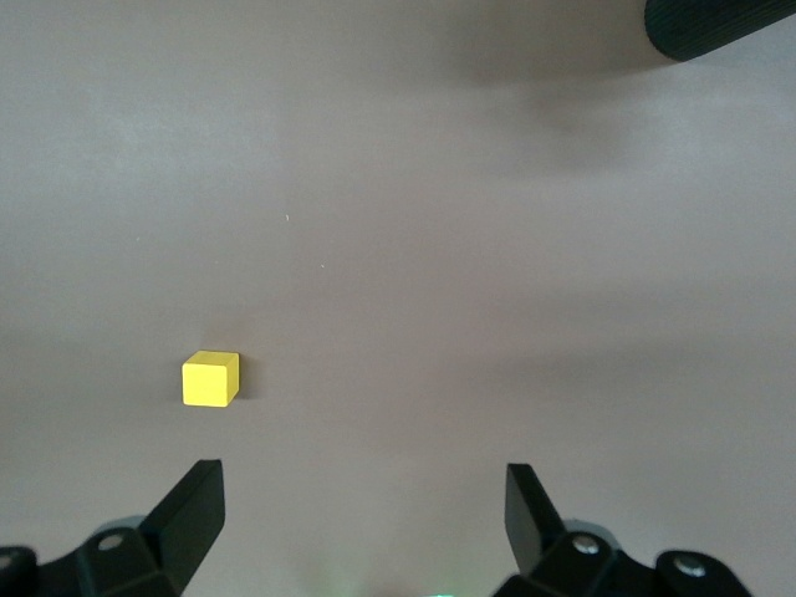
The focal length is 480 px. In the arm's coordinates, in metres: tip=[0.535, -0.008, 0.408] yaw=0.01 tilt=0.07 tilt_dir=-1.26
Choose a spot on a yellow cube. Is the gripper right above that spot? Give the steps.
Yellow cube: pixel (212, 373)
Where the gripper would land: (381, 288)
Error right in the image ≈ -0.188 m
Error up in the image ≈ -0.084 m
Image right, in the arm's axes = (cos(yaw), sin(yaw)) = (cos(0.01), sin(0.01)) = (1.000, 0.010)
Image up, in the arm's axes = (-sin(yaw), cos(yaw)) = (-0.010, 1.000)
Move = error right * image right + error up * image up = -0.188 * (1.000, 0.010) + (-0.084) * (-0.010, 1.000) = (-0.187, -0.086) m
Goal = tip + move = (0.535, -0.008) + (-0.187, -0.086) = (0.348, -0.094) m
Distance to move = sqrt((-0.187)^2 + (-0.086)^2) = 0.206 m
Lined up (within 0.02 m)? 0.206 >= 0.02, so no
